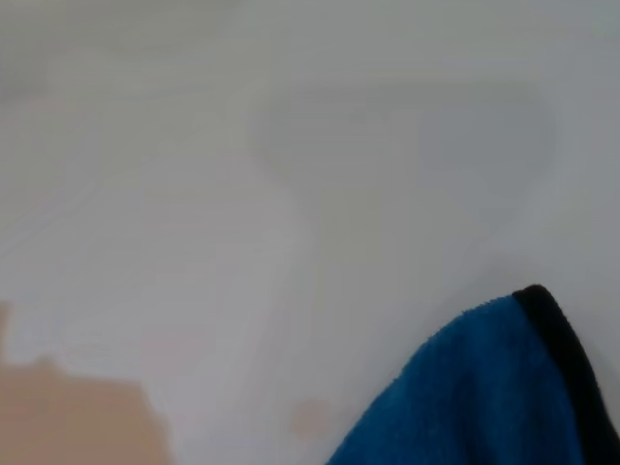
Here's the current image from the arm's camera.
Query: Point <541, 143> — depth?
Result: Maybe 24.6 centimeters.
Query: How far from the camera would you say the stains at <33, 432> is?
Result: The camera is 21.5 centimeters from the stains at <33, 432>.
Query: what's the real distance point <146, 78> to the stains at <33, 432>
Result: That's roughly 13.7 centimeters.
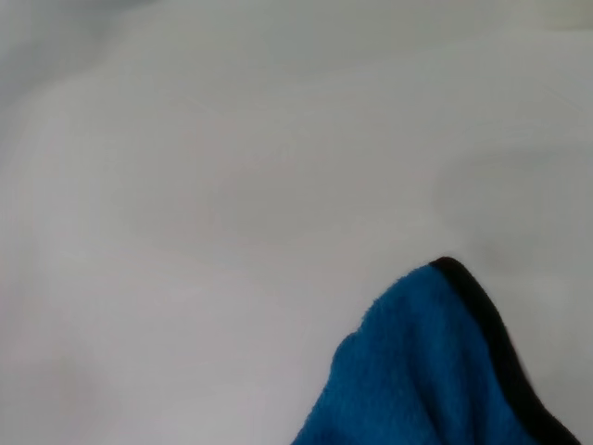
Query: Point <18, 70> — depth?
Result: Maybe 33.6 centimeters.
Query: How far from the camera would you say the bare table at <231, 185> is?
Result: The camera is 26.4 centimeters from the bare table at <231, 185>.
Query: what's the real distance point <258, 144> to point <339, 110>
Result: That's roughly 4.3 centimeters.
